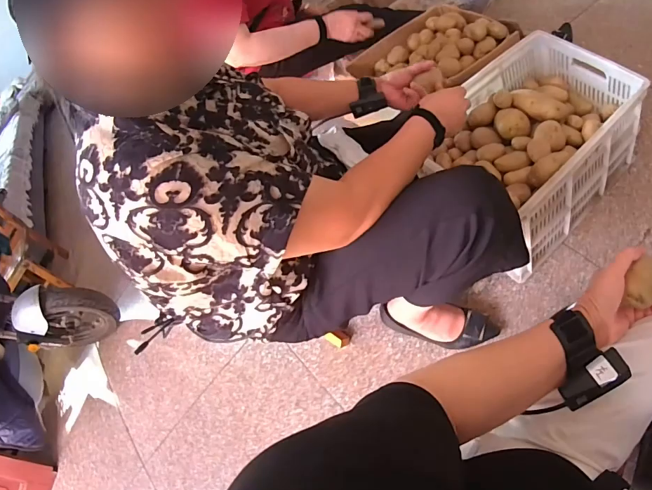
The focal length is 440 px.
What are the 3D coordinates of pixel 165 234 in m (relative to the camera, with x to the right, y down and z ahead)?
(-0.174, -0.013, 0.447)

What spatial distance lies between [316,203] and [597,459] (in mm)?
434

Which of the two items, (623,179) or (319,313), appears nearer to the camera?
(319,313)

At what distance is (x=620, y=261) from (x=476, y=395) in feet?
0.70

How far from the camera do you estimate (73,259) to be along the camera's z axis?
1962mm

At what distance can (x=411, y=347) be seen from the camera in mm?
909

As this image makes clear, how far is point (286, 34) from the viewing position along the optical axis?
0.99 metres

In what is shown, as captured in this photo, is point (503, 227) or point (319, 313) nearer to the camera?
point (503, 227)

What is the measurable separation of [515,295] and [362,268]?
0.44m

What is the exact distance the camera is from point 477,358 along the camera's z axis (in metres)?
0.34

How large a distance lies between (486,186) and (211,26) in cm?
41.0

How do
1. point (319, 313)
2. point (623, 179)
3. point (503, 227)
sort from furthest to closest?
point (623, 179)
point (319, 313)
point (503, 227)

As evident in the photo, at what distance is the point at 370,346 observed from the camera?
0.96 meters

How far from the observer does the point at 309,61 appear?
3.749ft

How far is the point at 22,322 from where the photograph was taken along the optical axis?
1.08m

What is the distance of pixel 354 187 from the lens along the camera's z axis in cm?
54.5

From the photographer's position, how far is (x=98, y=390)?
134.7 centimetres

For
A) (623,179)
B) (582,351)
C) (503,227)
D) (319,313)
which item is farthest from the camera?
(623,179)

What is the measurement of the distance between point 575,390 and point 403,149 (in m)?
0.39

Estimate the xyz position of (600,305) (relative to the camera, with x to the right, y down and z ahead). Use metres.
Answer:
(0.271, 0.058, 0.367)

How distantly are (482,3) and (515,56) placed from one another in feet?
1.68

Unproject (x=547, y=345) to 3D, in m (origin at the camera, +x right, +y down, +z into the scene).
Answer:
(0.201, 0.092, 0.353)
